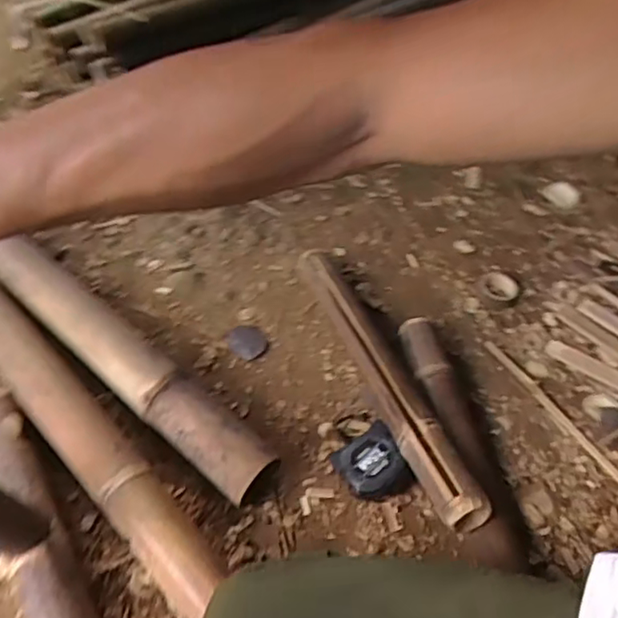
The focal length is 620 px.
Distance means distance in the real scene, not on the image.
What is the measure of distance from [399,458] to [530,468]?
16.9 centimetres

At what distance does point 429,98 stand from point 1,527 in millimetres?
587

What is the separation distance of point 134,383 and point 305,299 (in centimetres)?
28.8

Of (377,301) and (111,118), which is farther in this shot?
(377,301)

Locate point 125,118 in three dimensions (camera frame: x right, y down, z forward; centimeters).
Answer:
(-8.3, -8.6, 28.0)

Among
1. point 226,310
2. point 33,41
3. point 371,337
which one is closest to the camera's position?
point 371,337

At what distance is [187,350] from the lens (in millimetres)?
882

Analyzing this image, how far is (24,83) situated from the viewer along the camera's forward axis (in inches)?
49.20

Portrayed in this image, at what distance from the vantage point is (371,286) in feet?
3.152

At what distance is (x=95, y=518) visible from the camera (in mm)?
738

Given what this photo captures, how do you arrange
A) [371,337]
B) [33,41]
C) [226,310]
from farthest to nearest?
[33,41], [226,310], [371,337]

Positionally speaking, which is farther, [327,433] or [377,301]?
[377,301]

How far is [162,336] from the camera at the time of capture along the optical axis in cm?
90.9

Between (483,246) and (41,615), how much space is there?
2.661ft

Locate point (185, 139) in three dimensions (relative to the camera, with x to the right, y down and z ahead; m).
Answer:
(-0.057, -0.078, 0.283)

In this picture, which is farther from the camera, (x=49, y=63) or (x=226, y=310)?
(x=49, y=63)

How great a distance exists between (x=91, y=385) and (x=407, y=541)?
457mm

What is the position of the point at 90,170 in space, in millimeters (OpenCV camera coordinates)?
(-101, -64, 286)

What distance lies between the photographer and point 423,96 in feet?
0.844

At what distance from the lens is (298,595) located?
515mm

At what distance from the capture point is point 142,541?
0.658 metres

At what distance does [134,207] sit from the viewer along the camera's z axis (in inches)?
11.77

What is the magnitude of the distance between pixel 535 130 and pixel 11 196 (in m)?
0.232
